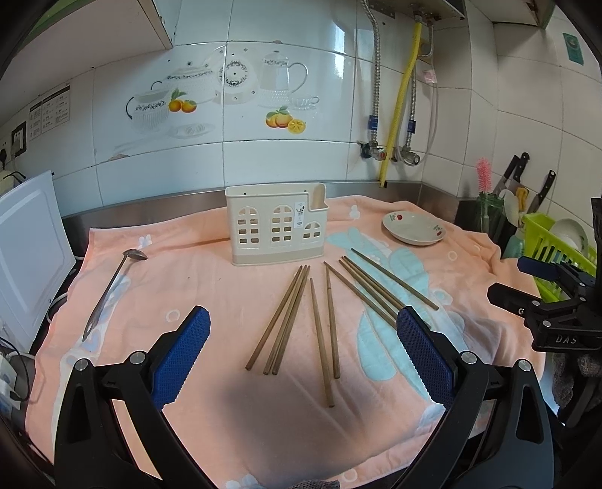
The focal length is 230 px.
Out of point (348,66) and the pink towel near (188,286), which one is the farther away? Answer: point (348,66)
How far back from the lens is the cream utensil holder near (277,230), in cm? Just the number. Answer: 42.2
Looking at this photo, would you say point (329,440) is nearer to the camera than point (153,216)? Write 1 for yes and 0 for no. Answer: 1
Find the distance between point (485,166) and the camera. Use cm. Just the number. Answer: 46.6
